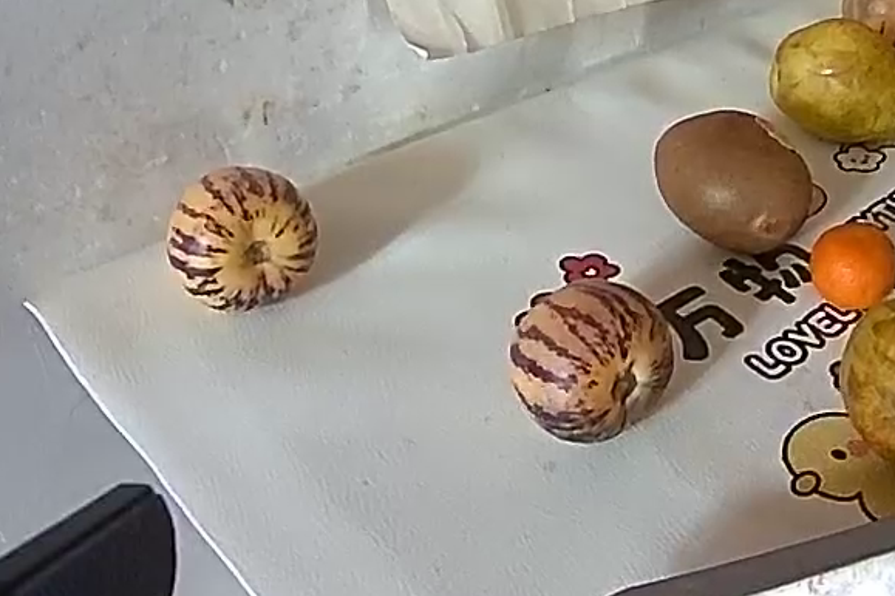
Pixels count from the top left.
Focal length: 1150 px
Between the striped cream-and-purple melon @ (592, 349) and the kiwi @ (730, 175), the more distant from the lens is the kiwi.
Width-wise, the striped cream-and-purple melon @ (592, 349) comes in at 2 in.
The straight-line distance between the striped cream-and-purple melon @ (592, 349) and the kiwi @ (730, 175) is 5 in.
